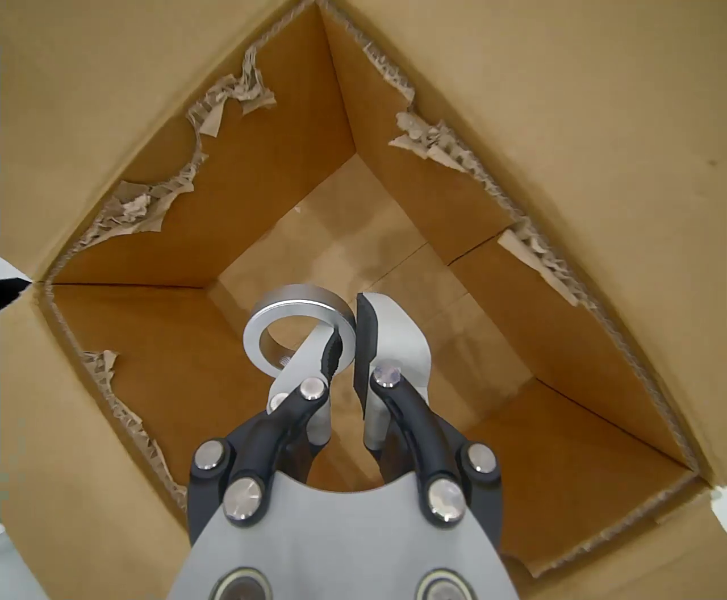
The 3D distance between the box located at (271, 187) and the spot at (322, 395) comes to 20 cm.
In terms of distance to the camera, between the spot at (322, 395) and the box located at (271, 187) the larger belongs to the box located at (271, 187).
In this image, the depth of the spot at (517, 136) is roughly 11 cm.
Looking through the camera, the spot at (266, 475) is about 6 cm away.
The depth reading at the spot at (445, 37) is 11 cm.
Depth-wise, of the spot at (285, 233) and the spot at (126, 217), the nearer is the spot at (126, 217).
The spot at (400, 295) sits 28 cm from the camera.
